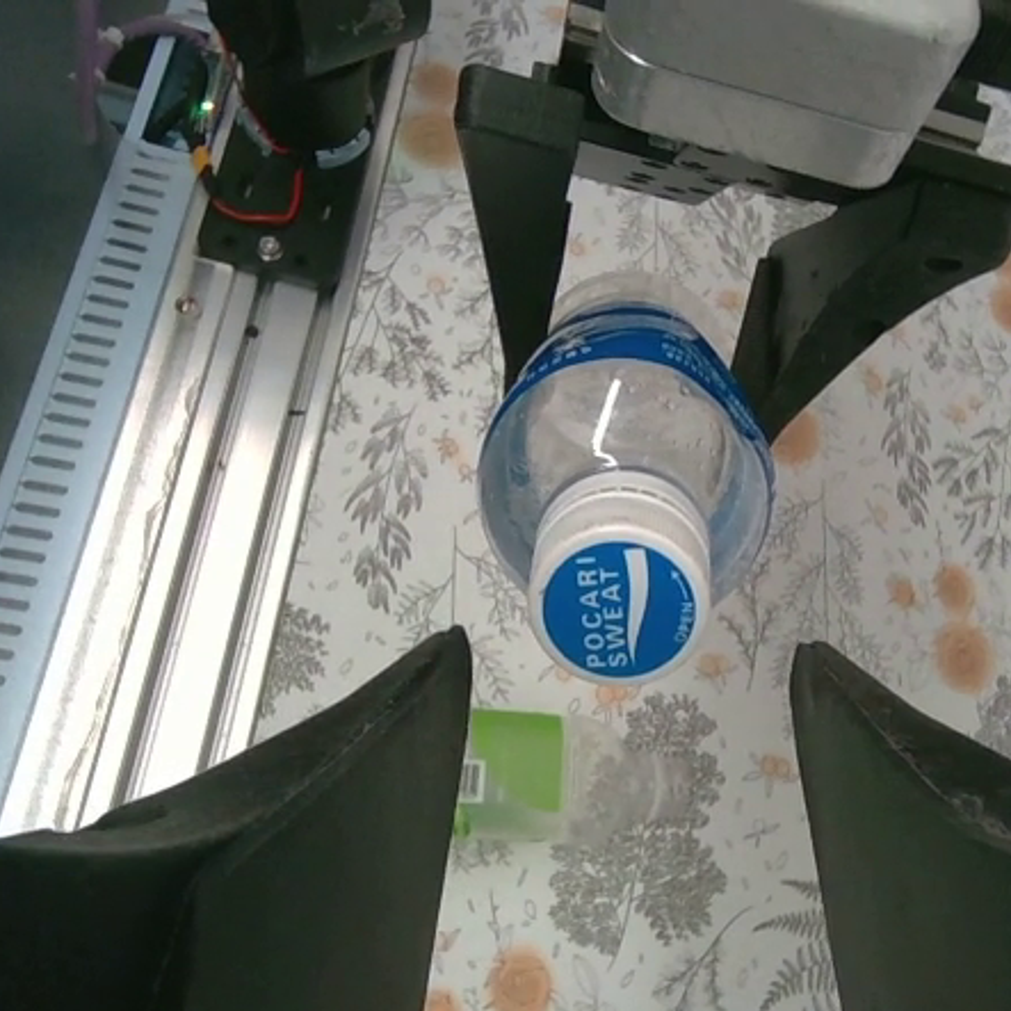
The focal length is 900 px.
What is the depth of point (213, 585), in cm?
41.7
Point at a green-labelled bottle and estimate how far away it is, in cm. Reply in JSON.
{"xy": [519, 765], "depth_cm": 38.0}
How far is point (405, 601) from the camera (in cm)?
44.2
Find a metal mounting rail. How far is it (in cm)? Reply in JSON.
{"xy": [135, 457], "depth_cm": 42.1}
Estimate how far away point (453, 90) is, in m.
0.537
